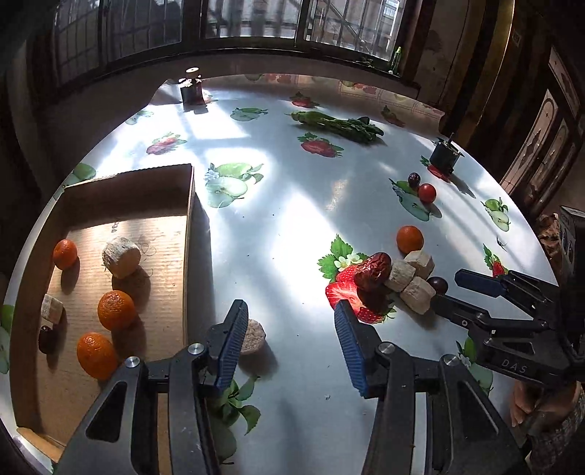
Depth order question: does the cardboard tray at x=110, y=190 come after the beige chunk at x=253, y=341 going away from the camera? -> yes
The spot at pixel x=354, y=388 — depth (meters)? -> ~0.139 meters
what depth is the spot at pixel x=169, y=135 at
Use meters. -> ~0.331 meters
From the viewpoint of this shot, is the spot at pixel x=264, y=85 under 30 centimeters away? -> no
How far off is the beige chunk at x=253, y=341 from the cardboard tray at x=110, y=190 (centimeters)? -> ~24.0 centimeters
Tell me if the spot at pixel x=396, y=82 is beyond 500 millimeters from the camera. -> yes
